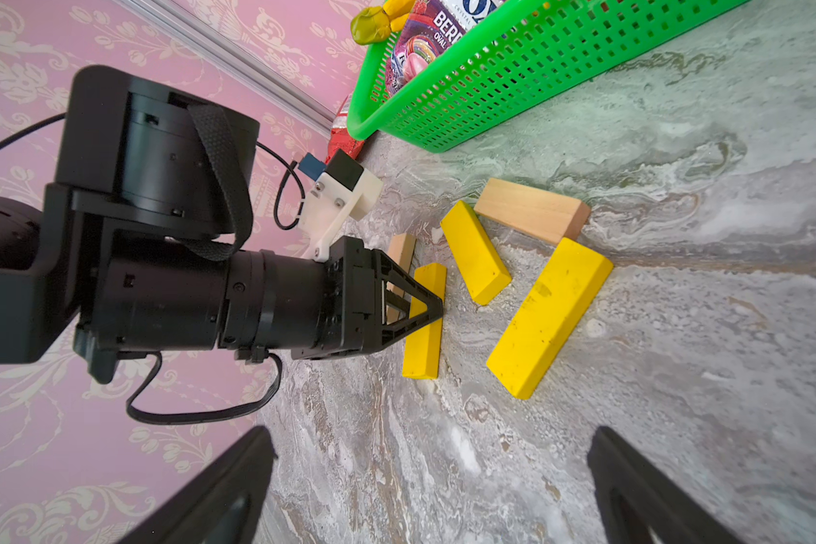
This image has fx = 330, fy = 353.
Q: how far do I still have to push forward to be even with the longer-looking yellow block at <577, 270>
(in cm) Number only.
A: 10.2
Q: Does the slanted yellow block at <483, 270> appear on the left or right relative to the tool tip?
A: right
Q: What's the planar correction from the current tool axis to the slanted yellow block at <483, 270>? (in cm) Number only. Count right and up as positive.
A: 4.0, -2.7
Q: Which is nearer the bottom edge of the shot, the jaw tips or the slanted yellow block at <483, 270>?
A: the jaw tips
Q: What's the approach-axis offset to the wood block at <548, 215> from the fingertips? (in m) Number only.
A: 0.142
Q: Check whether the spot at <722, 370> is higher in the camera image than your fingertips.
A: yes
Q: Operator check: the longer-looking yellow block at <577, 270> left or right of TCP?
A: right
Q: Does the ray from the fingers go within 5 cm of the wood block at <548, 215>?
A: no
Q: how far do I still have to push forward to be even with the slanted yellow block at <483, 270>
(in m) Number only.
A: 0.151
